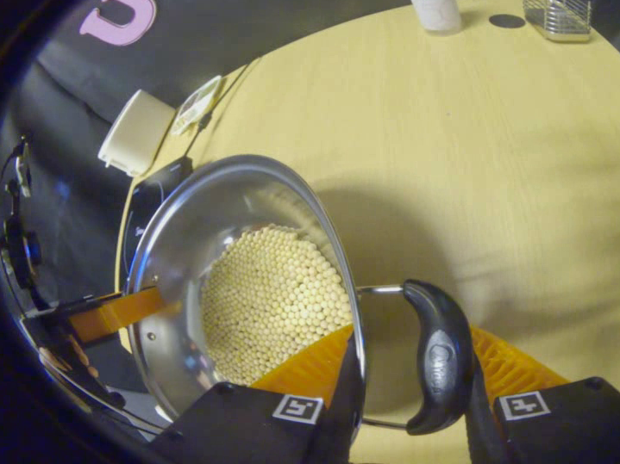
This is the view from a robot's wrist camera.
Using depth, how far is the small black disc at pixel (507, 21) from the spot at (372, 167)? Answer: 34.0 centimetres
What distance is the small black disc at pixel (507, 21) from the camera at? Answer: 21.1 centimetres
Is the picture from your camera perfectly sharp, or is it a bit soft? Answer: The picture is a bit soft, with fine details slightly blurred.
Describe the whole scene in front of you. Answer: A shiny metal pot with a black handle is tilted over a light wood-coloured table, and it holds many small, round, pale yellow beads or beans. Orange gripper fingers with black-and-white markers are at the handle, and another orange finger reaches the pot from the left. A white container, a pale cup and a wire basket sit near the table's edges, with dark surroundings beyond.
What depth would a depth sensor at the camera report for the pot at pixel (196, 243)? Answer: 27.7 centimetres
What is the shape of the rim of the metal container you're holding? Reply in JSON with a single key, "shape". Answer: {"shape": "round"}
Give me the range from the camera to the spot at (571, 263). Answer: 14.0 centimetres
